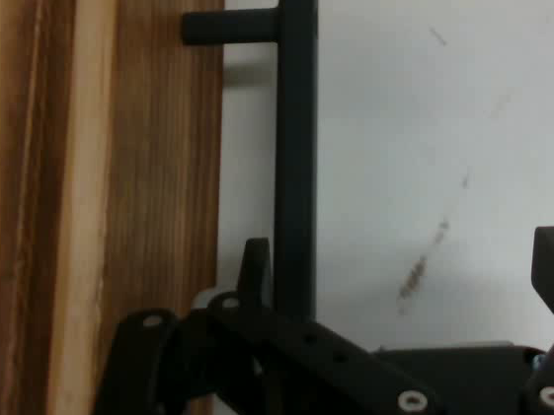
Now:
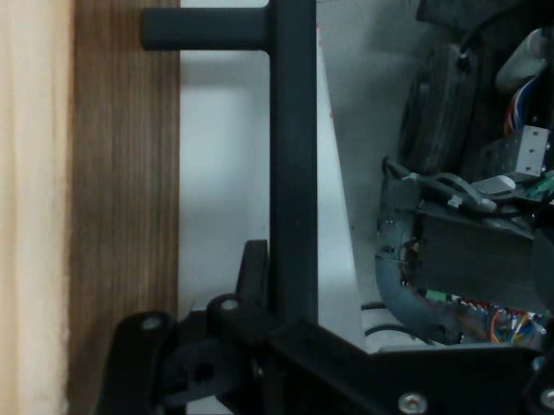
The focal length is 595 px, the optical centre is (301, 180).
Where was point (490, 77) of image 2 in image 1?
out of view
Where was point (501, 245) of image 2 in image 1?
out of view
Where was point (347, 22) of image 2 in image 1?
out of view
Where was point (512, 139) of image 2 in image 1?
out of view
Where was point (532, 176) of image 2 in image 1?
out of view
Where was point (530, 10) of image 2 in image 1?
out of view
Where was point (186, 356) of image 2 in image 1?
moved
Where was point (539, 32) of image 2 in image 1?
out of view
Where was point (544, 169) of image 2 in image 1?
out of view
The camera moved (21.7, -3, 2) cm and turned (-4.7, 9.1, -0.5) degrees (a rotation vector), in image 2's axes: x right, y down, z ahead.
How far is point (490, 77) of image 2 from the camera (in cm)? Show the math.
Same point in image 1: out of view, so can't triangulate
Depth by eye ≈ 61.9 cm
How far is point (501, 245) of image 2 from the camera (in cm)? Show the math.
Same point in image 1: out of view, so can't triangulate
Depth by eye ≈ 59.9 cm
